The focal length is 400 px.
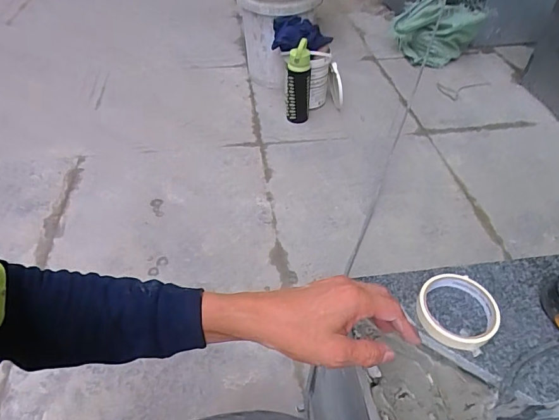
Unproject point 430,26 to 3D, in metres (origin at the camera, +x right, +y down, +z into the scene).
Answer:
(0.746, -0.909, 1.997)

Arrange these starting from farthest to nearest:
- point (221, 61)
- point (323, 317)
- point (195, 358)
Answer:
point (221, 61) > point (195, 358) > point (323, 317)

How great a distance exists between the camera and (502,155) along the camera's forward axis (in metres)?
1.46

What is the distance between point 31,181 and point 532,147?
173.8 centimetres

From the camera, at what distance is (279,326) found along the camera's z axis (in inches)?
13.66

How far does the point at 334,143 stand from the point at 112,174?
30.74 inches

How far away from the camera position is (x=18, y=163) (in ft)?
4.27

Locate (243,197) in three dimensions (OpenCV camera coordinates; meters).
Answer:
(-0.109, -0.038, 1.235)

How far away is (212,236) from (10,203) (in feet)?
2.09

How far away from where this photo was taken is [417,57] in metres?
2.10

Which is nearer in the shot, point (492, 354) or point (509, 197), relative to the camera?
point (492, 354)

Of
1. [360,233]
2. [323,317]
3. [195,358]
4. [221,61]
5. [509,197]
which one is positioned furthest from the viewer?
[221,61]

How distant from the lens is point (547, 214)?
4.103 feet

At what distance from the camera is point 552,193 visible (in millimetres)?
1307

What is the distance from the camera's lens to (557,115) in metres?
1.66

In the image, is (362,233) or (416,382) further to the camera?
(362,233)

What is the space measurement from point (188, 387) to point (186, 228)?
17.53 inches

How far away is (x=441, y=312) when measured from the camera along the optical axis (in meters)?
0.49

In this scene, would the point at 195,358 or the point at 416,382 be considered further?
the point at 195,358

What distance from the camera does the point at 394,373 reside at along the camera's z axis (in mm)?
455

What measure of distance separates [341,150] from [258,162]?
0.31 meters

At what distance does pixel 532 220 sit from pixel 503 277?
0.87 meters

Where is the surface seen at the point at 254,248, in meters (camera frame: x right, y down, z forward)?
(-0.069, 0.105, 1.111)
